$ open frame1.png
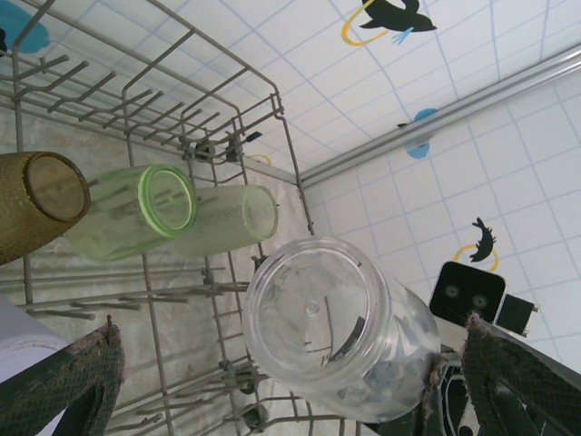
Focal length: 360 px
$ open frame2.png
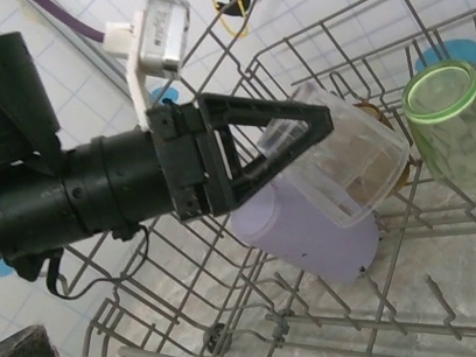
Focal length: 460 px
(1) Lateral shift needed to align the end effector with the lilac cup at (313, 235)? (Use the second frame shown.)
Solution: The side offset from the fingertips to the lilac cup at (313, 235) works out to 3.6 cm right.
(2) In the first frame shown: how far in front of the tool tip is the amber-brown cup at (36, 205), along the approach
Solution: Along the tool axis, the amber-brown cup at (36, 205) sits beyond the tool tip by 12.2 cm.
